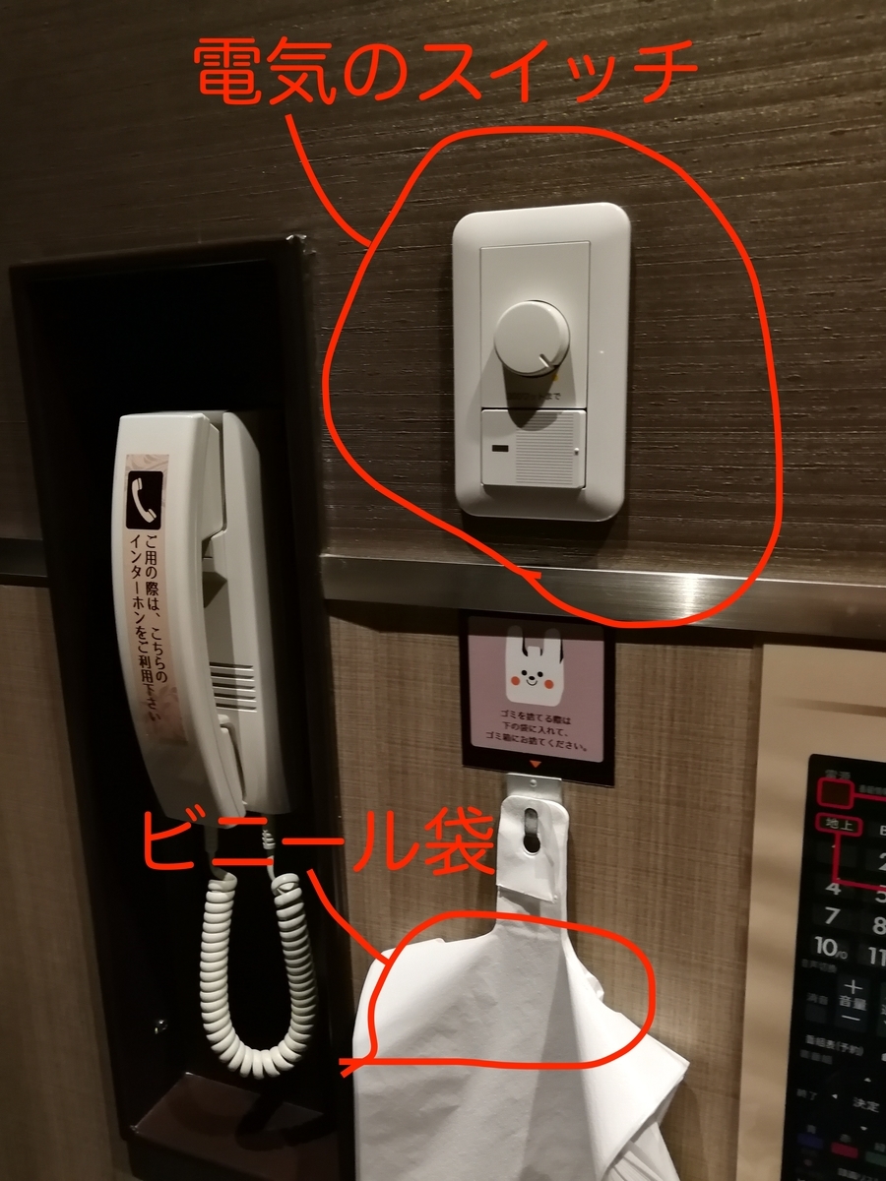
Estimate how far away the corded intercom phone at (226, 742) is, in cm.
50.5
